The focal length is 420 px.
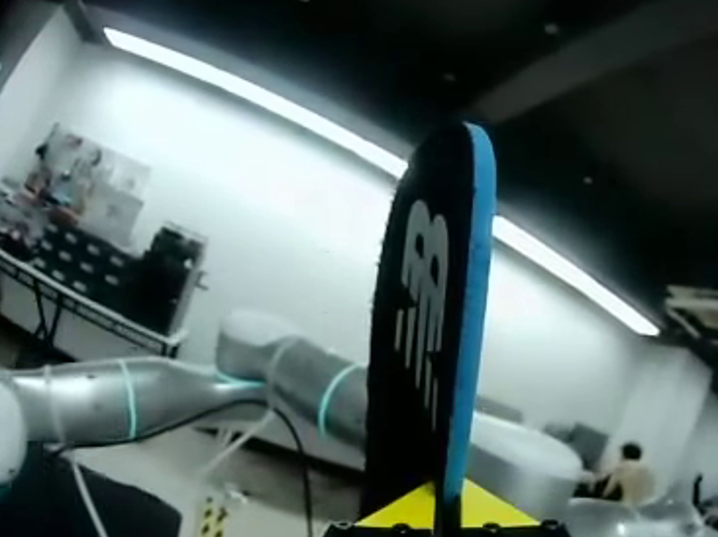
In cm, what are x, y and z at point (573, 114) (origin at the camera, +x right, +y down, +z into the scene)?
(147.9, -118.4, 258.3)

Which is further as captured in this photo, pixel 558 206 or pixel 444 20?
pixel 558 206

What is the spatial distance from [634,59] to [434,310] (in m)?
2.092

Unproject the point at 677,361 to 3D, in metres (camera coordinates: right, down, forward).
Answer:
(3.525, 0.964, 3.538)

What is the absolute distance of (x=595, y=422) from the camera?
3710 millimetres

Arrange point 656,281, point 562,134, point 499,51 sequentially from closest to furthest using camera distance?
1. point 499,51
2. point 562,134
3. point 656,281

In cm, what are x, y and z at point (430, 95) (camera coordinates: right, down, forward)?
(51.2, -142.2, 313.0)

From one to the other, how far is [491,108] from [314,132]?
136.7 centimetres

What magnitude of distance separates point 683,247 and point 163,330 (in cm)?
427.3

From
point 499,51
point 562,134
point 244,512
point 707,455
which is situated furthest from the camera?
point 707,455

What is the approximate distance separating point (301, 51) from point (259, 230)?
1.417 m

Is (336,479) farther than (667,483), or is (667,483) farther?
(667,483)

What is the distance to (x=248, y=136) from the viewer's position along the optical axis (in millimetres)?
3059

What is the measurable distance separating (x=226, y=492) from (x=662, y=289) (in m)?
3.763

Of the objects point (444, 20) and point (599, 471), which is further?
point (599, 471)

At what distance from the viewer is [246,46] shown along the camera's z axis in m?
2.817

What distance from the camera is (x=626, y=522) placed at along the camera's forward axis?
1.109 ft

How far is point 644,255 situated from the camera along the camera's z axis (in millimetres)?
3443

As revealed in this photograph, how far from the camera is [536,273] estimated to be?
11.854 ft

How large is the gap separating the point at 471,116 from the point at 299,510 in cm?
296.1

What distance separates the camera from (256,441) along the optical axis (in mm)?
3194

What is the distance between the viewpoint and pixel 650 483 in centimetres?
257.6

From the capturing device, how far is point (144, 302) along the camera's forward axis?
249.5cm
